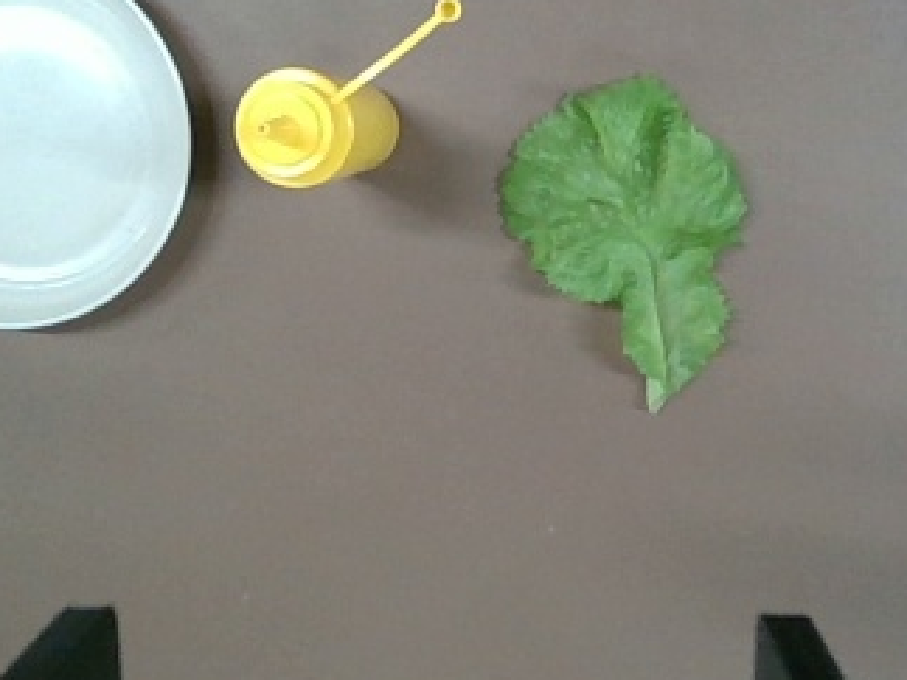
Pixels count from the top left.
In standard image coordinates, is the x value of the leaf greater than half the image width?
yes

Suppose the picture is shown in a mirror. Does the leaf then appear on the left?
yes

